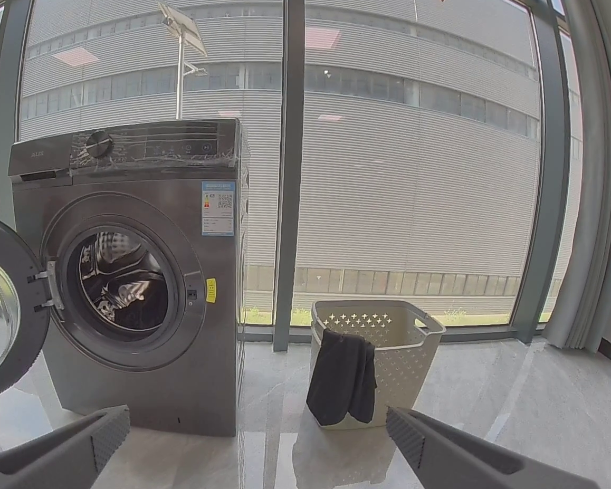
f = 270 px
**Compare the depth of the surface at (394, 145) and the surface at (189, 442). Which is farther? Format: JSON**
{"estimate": "surface at (394, 145)"}

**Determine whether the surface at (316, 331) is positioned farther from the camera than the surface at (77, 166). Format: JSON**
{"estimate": true}

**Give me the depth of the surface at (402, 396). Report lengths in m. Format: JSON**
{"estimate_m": 0.762}

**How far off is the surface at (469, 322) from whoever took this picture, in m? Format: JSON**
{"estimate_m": 1.476}

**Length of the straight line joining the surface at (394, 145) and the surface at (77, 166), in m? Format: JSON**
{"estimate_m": 1.182}

